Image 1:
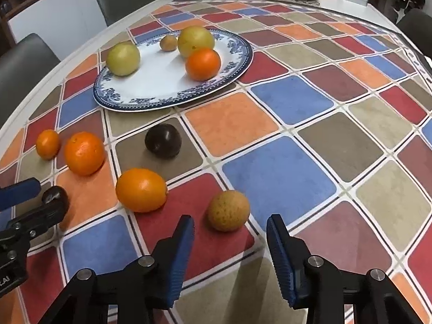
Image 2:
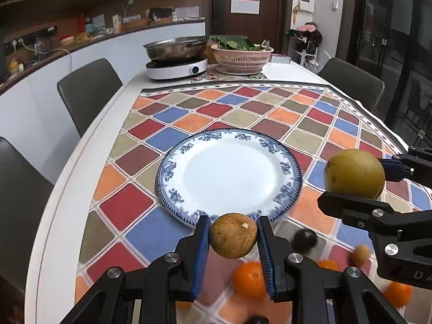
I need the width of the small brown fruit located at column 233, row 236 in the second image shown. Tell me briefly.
Maybe 2.6 cm.
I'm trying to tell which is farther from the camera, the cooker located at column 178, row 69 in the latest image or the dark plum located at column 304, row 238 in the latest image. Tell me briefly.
I'd go with the cooker.
